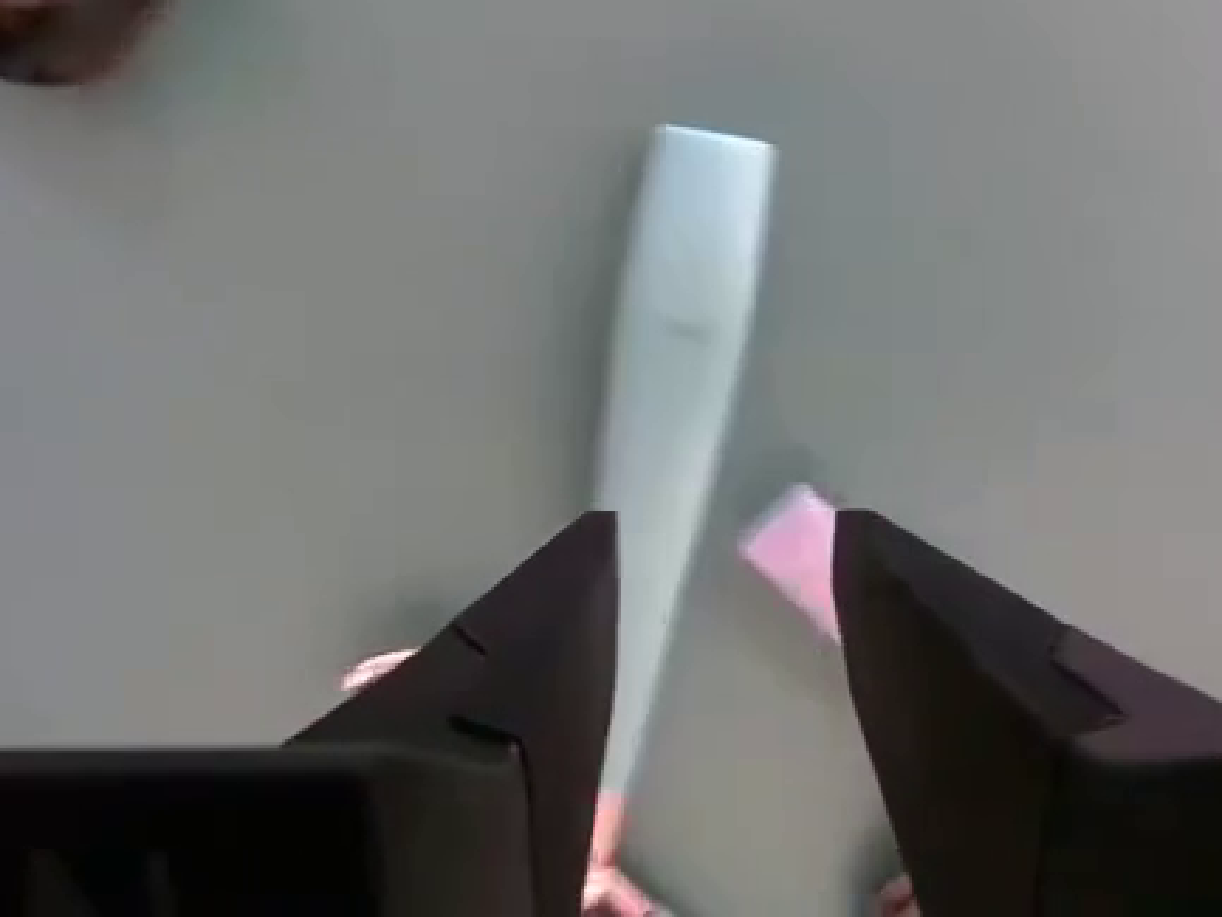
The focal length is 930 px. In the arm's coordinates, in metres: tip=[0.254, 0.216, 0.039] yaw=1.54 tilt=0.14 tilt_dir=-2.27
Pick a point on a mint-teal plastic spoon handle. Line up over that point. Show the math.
Mint-teal plastic spoon handle: at (681, 325)
Where the gripper would land: (757, 462)
Error right in the image ≈ -0.012 m
Error up in the image ≈ 0.022 m
Image right, in the arm's axes = (cos(yaw), sin(yaw)) = (cos(1.54), sin(1.54)) = (0.031, 1.000)
Image up, in the arm's axes = (-sin(yaw), cos(yaw)) = (-1.000, 0.031)
Move = error right * image right + error up * image up = -0.012 * (0.031, 1.000) + 0.022 * (-1.000, 0.031) = (-0.022, -0.011) m
Target = tip + move = (0.254, 0.216) + (-0.022, -0.011) = (0.232, 0.205) m
Distance to move = sqrt((-0.022)^2 + (-0.011)^2) = 0.025 m
Already lined up (within 0.02 m)? 0.025 >= 0.02, so no
